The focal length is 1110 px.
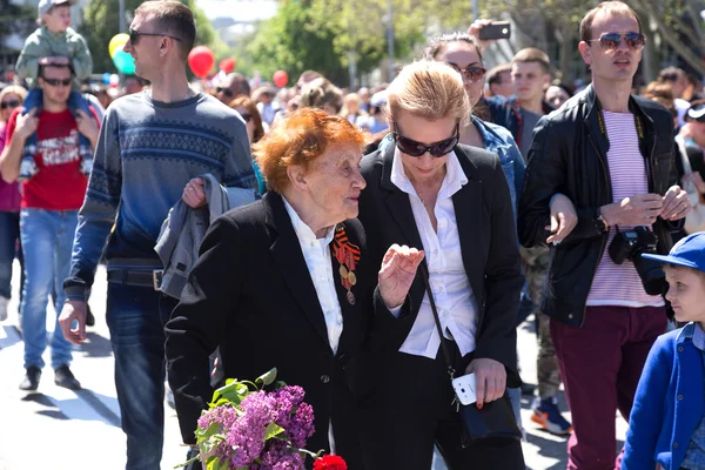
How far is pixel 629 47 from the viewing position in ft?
15.3

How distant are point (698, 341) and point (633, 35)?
149cm

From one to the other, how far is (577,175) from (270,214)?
167cm

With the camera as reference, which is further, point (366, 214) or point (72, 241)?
point (72, 241)

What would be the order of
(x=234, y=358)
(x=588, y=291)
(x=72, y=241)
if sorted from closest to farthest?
(x=234, y=358) → (x=588, y=291) → (x=72, y=241)

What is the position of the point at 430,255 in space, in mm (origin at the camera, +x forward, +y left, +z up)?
(3801, -267, -70)

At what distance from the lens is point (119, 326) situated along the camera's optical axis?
4.59 metres

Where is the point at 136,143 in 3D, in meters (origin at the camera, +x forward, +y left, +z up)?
(4.56, 0.88, 0.37)

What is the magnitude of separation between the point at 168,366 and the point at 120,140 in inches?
59.3

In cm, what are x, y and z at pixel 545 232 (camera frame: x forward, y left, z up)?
(459, -80, 1)

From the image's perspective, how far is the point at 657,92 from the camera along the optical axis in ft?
32.0

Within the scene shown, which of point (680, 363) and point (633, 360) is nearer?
point (680, 363)

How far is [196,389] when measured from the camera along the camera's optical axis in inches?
130

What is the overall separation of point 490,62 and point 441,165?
3944 cm

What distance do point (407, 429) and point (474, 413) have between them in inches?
9.7

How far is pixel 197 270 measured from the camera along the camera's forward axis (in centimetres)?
343

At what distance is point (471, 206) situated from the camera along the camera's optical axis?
12.6 ft

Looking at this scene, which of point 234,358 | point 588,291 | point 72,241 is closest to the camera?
point 234,358

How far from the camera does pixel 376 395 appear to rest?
3811 mm

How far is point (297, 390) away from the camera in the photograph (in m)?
3.05

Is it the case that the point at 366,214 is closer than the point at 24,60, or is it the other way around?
the point at 366,214

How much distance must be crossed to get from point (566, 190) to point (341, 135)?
1.53 metres

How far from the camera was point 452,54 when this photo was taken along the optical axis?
5.02 m
